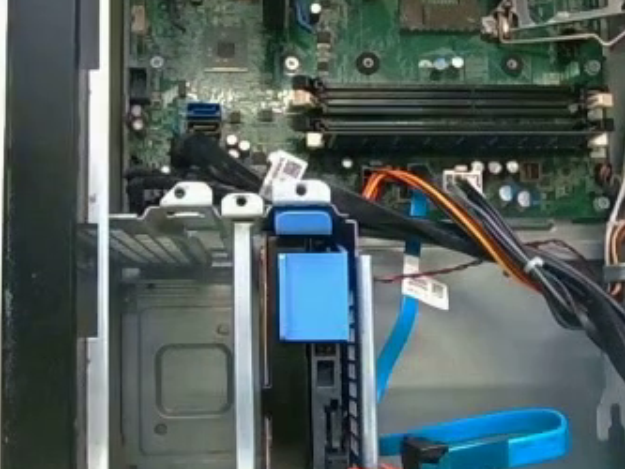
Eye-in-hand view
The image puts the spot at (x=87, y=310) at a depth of 8.0 inches.
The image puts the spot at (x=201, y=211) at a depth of 9.1 inches.
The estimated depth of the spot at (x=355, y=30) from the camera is 15.1 inches.
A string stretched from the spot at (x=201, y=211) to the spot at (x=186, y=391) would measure 6.3 inches.
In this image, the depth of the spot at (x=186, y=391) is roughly 14.4 inches.
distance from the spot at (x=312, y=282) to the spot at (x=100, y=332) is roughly 2.4 inches
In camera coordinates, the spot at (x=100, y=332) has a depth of 8.1 inches.
